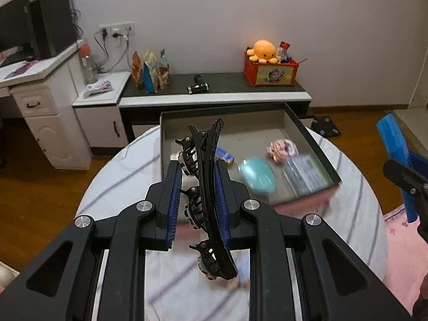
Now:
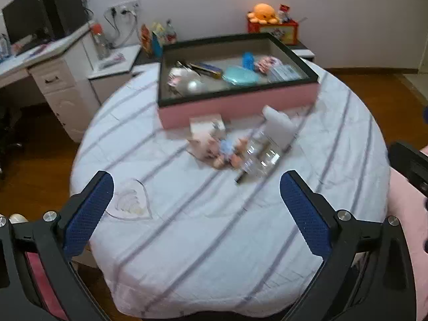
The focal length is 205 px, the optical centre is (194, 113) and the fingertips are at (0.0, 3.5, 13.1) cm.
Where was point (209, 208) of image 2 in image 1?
out of view
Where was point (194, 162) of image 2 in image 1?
[205, 283]
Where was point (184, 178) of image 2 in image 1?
[196, 299]
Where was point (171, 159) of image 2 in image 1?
[180, 278]
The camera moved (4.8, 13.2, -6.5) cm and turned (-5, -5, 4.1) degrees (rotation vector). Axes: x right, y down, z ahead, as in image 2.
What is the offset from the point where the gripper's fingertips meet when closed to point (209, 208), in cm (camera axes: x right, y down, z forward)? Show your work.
In image 1: out of view, so can't triangulate
Depth ≈ 22.4 cm
Right of the camera ≈ 1.7 cm
Down from the camera ≈ 11.2 cm
From the fingertips = (right, down, depth) - fingertips = (1.7, 11.2, 22.4) - (0.0, 3.5, 13.1) = (1.7, 7.7, 9.3) cm
Between the fingers? no
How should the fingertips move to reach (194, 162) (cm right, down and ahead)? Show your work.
In image 1: (205, 283)
Lens distortion: too large to triangulate
Depth ≈ 27.8 cm
Right of the camera ≈ -0.1 cm
Down from the camera ≈ 6.8 cm
From the fingertips = (right, down, depth) - fingertips = (-0.1, 6.8, 27.8) - (0.0, 3.5, 13.1) = (-0.1, 3.3, 14.7) cm
Between the fingers? no
